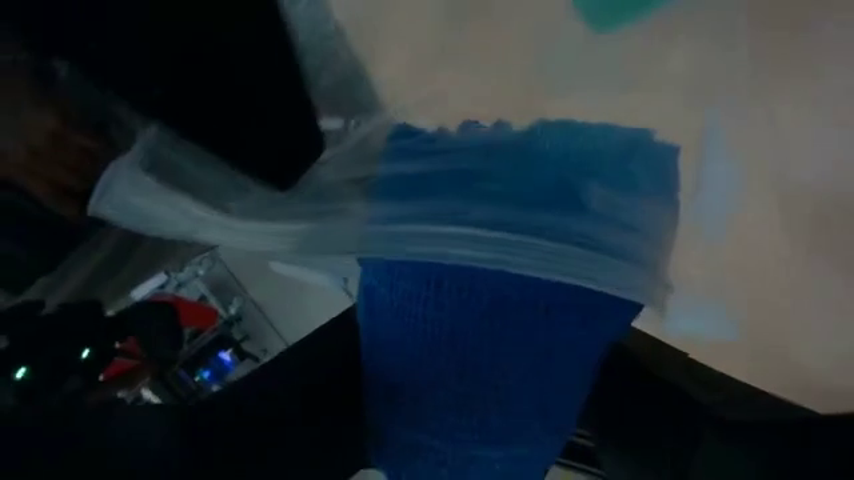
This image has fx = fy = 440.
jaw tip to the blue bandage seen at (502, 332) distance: 3.7 centimetres
